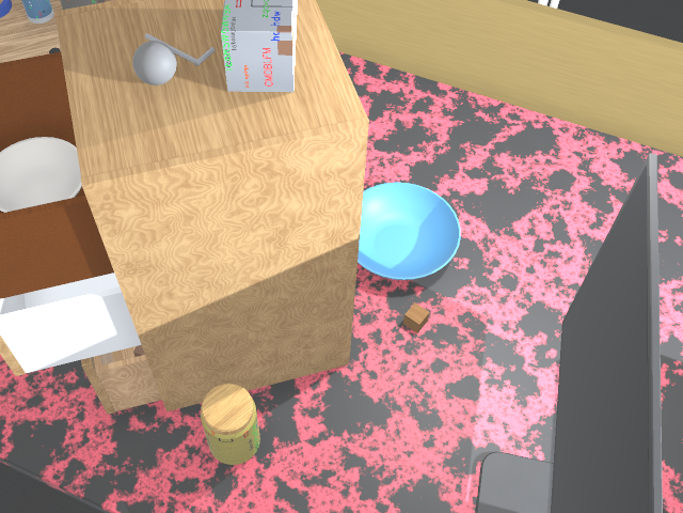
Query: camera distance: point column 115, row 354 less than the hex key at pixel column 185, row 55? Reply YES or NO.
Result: NO
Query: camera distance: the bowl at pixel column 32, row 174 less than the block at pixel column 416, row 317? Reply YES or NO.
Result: YES
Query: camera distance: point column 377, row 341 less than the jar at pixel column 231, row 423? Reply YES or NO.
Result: NO
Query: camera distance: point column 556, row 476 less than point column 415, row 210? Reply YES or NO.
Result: YES
